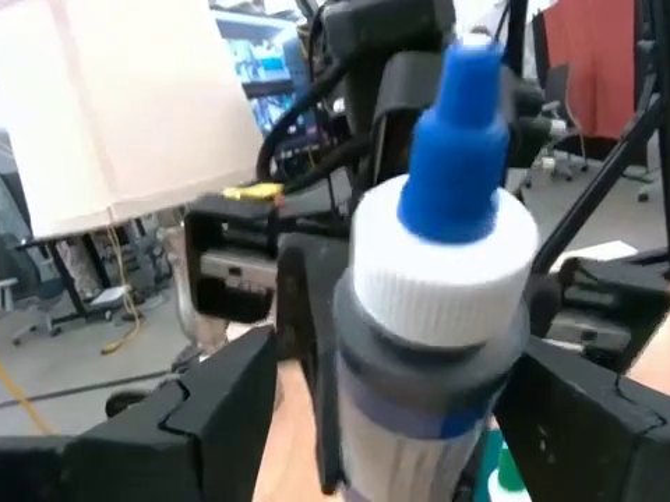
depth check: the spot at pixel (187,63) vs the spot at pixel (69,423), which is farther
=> the spot at pixel (69,423)
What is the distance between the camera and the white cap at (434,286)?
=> 2.3 inches
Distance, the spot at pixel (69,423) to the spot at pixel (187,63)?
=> 97.4 inches
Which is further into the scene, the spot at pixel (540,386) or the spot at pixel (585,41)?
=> the spot at pixel (585,41)
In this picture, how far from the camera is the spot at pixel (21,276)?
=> 150.2 inches
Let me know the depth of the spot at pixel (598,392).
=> 2.7 inches
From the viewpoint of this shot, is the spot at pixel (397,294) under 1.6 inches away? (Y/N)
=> N
